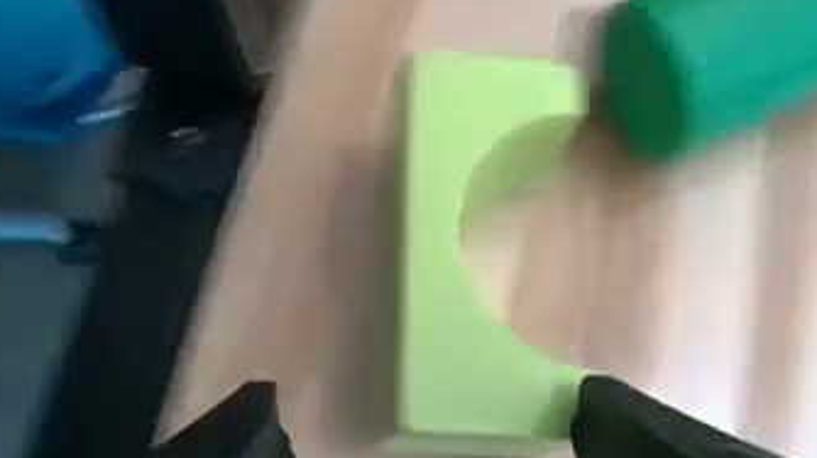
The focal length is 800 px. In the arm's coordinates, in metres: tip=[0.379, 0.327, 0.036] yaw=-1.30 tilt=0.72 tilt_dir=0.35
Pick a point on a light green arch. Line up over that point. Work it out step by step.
Light green arch: at (465, 290)
Where the gripper would land: (442, 420)
Offset right in the image ≈ 0.004 m
Offset up in the image ≈ 0.019 m
Image right, in the arm's axes = (cos(yaw), sin(yaw)) = (cos(-1.30), sin(-1.30)) = (0.267, -0.964)
Image up, in the arm's axes = (-sin(yaw), cos(yaw)) = (0.964, 0.267)
Move = offset right × image right + offset up × image up = 0.004 × (0.267, -0.964) + 0.019 × (0.964, 0.267) = (0.019, 0.001) m
Goal = tip + move = (0.379, 0.327) + (0.019, 0.001) = (0.398, 0.328) m
Distance to move = √(0.019² + 0.001²) = 0.019 m
Lined up already (within 0.02 m)? 0.019 < 0.02, so yes
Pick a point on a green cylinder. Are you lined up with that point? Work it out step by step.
Green cylinder: at (793, 18)
Where the gripper would land: (442, 420)
Offset right in the image ≈ 0.060 m
Offset up in the image ≈ 0.067 m
Image right, in the arm's axes = (cos(yaw), sin(yaw)) = (cos(-1.30), sin(-1.30)) = (0.267, -0.964)
Image up, in the arm's axes = (-sin(yaw), cos(yaw)) = (0.964, 0.267)
Move = offset right × image right + offset up × image up = 0.060 × (0.267, -0.964) + 0.067 × (0.964, 0.267) = (0.081, -0.040) m
Goal = tip + move = (0.379, 0.327) + (0.081, -0.040) = (0.460, 0.287) m
Distance to move = √(0.081² + (-0.040)²) = 0.090 m
Lined up (within 0.02 m)? 0.090 ≥ 0.02, so no
